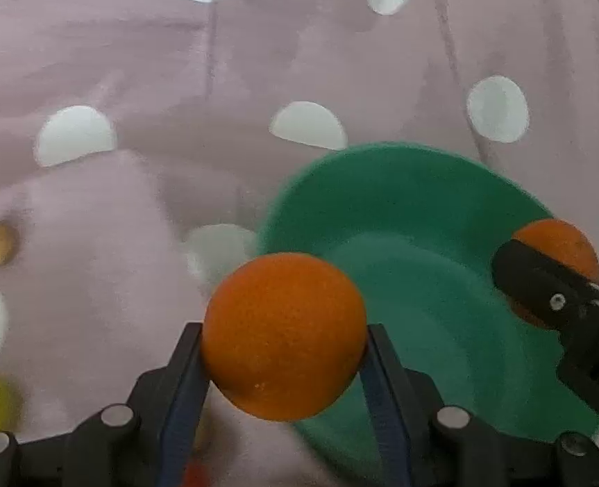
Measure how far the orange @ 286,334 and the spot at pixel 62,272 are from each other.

21.2 centimetres

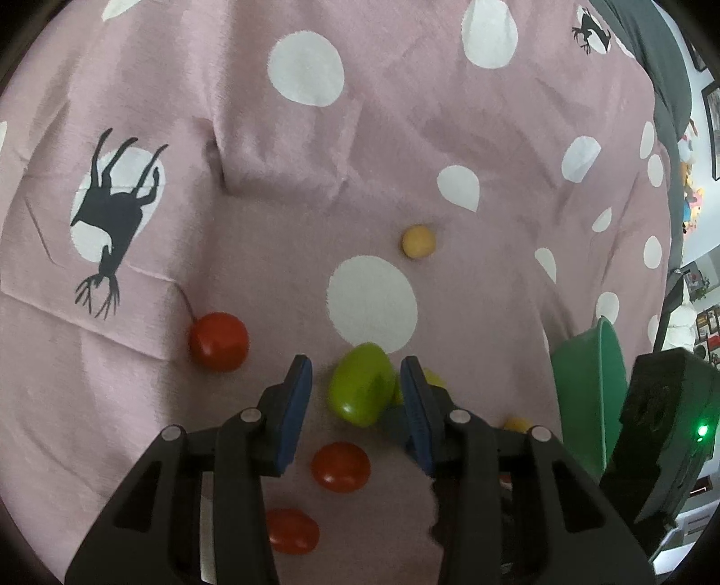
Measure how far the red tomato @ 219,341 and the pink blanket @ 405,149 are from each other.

21.9 centimetres

